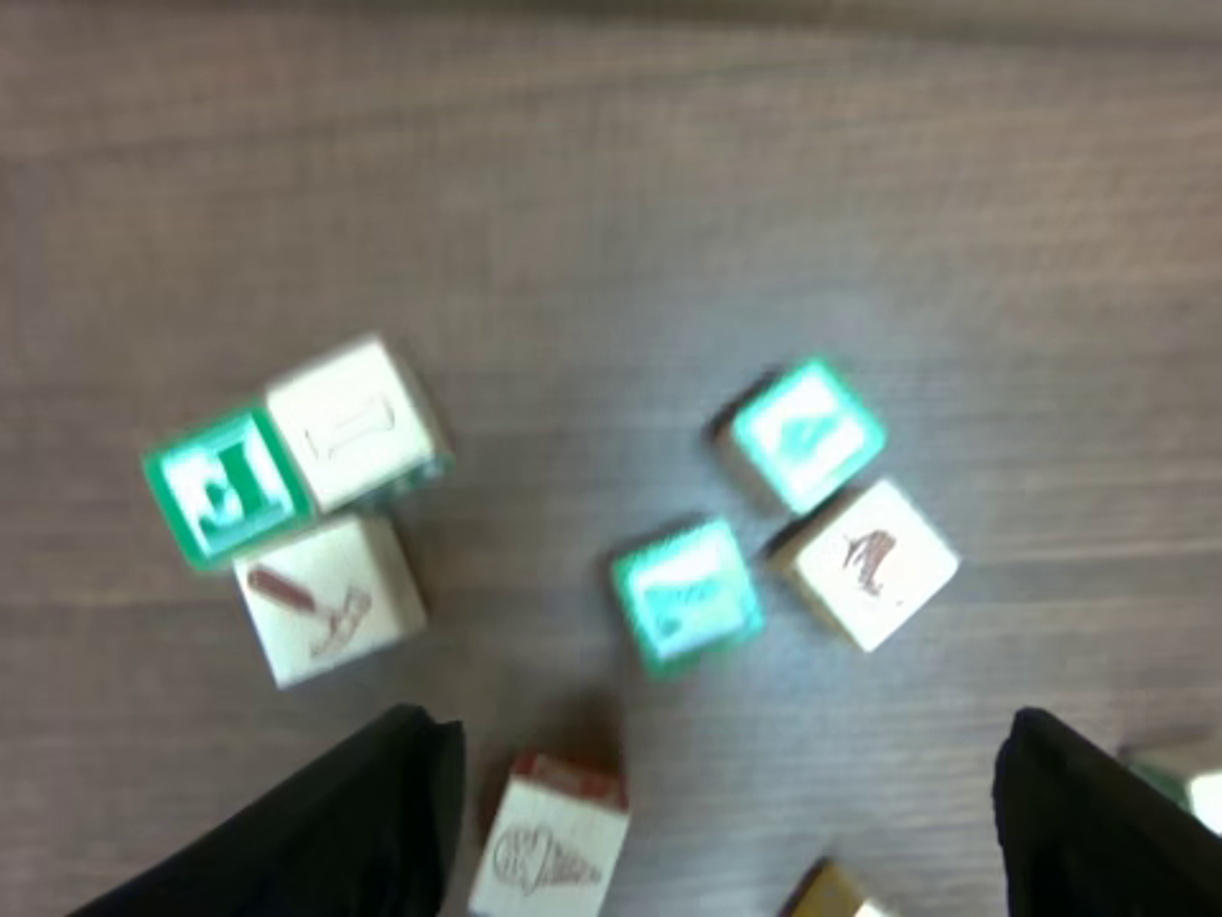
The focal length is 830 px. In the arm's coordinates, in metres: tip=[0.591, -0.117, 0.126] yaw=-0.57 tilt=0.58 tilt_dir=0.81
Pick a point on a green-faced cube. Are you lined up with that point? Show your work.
Green-faced cube: at (686, 594)
Where the gripper would land: (646, 650)
Error right in the picture: about 0.009 m
Error up in the picture: about 0.013 m
Picture right, in the arm's axes = (cos(yaw), sin(yaw)) = (cos(-0.57), sin(-0.57)) = (0.842, -0.540)
Picture up, in the arm's axes = (-sin(yaw), cos(yaw)) = (0.540, 0.842)
Move = error right * picture right + error up * picture up = 0.009 * (0.842, -0.540) + 0.013 * (0.540, 0.842) = (0.015, 0.006) m
Target = tip + move = (0.591, -0.117) + (0.015, 0.006) = (0.606, -0.111) m
Distance to move = sqrt(0.015^2 + 0.006^2) = 0.016 m
Lined up (within 0.02 m)? 0.016 < 0.02, so yes
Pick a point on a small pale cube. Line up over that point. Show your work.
Small pale cube: at (329, 589)
Where the gripper would land: (646, 650)
Error right in the picture: about -0.073 m
Error up in the picture: about 0.014 m
Picture right, in the arm's axes = (cos(yaw), sin(yaw)) = (cos(-0.57), sin(-0.57)) = (0.842, -0.540)
Picture up, in the arm's axes = (-sin(yaw), cos(yaw)) = (0.540, 0.842)
Move = error right * picture right + error up * picture up = -0.073 * (0.842, -0.540) + 0.014 * (0.540, 0.842) = (-0.054, 0.051) m
Target = tip + move = (0.591, -0.117) + (-0.054, 0.051) = (0.537, -0.066) m
Distance to move = sqrt((-0.054)^2 + 0.051^2) = 0.074 m
Already lined up (within 0.02 m)? 0.074 >= 0.02, so no
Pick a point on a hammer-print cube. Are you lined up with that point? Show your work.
Hammer-print cube: at (352, 416)
Where the gripper would land: (646, 650)
Error right in the picture: about -0.070 m
Error up in the picture: about 0.054 m
Picture right, in the arm's axes = (cos(yaw), sin(yaw)) = (cos(-0.57), sin(-0.57)) = (0.842, -0.540)
Picture up, in the arm's axes = (-sin(yaw), cos(yaw)) = (0.540, 0.842)
Move = error right * picture right + error up * picture up = -0.070 * (0.842, -0.540) + 0.054 * (0.540, 0.842) = (-0.030, 0.083) m
Target = tip + move = (0.591, -0.117) + (-0.030, 0.083) = (0.561, -0.034) m
Distance to move = sqrt((-0.030)^2 + 0.083^2) = 0.088 m
Lined up (within 0.02 m)? 0.088 >= 0.02, so no
